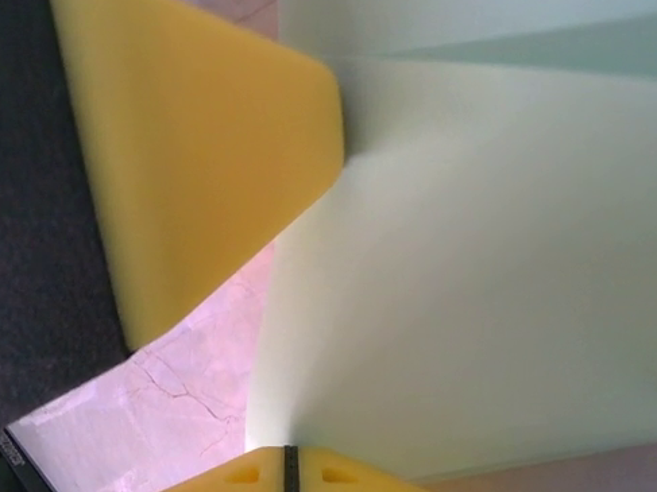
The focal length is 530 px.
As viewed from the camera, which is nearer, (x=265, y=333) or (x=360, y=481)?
(x=360, y=481)

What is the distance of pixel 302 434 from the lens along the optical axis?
0.105m

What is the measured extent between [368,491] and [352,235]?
37 millimetres

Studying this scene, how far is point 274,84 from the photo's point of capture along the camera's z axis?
0.058 m

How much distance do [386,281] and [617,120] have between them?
0.036 m

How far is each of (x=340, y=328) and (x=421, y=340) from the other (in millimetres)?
16

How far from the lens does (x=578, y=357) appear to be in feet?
0.209

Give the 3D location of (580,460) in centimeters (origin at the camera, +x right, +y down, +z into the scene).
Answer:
(3.1, 2.7, 6.7)

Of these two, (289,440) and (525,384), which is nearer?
(525,384)

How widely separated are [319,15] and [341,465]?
0.215 ft

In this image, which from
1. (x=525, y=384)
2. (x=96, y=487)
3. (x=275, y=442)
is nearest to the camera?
(x=525, y=384)

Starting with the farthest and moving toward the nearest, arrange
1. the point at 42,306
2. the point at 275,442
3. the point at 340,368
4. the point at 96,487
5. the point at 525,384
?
1. the point at 96,487
2. the point at 275,442
3. the point at 340,368
4. the point at 525,384
5. the point at 42,306

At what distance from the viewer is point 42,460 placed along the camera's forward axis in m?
0.288

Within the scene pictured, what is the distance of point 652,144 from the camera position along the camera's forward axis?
5.3 cm

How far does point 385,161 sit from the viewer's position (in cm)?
7.4

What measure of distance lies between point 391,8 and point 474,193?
0.081 feet

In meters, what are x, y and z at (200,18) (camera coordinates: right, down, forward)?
(-0.012, -0.021, 0.048)

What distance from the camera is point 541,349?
0.067 m

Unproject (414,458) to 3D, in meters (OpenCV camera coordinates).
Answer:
(0.014, 0.035, 0.086)

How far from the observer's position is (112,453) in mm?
192

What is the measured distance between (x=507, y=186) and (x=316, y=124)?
24mm

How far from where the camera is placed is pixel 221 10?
3.41 inches

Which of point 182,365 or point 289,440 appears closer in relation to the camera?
point 289,440
